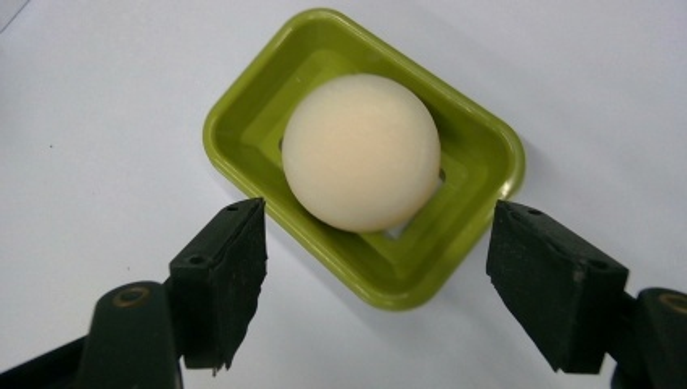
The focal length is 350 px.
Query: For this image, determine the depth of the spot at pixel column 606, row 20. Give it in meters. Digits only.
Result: 0.177
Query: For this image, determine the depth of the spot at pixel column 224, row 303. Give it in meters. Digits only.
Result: 0.069
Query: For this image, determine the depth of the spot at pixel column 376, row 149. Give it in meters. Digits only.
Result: 0.138
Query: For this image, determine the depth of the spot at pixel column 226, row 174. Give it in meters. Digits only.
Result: 0.158
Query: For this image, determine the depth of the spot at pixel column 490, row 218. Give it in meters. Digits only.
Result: 0.137
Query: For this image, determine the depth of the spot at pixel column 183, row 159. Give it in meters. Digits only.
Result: 0.202
